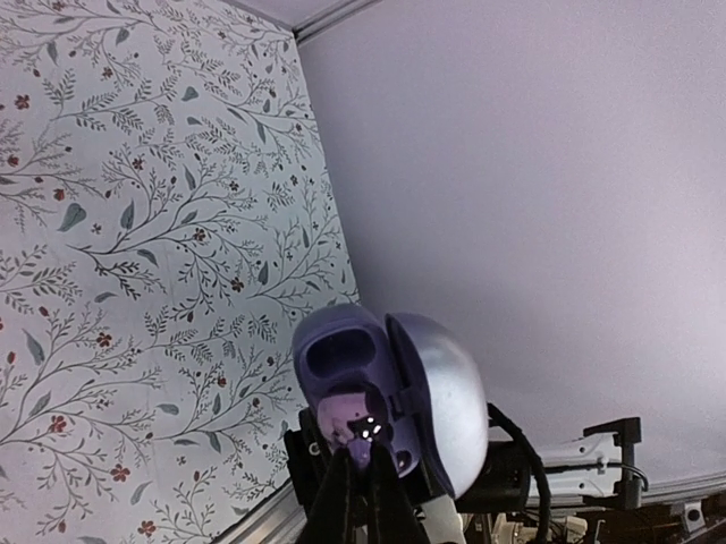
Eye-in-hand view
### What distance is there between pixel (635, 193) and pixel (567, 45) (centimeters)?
26

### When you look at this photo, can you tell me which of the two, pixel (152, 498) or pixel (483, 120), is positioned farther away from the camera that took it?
pixel (483, 120)

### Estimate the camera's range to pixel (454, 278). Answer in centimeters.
65

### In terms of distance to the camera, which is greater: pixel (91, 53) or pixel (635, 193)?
pixel (635, 193)

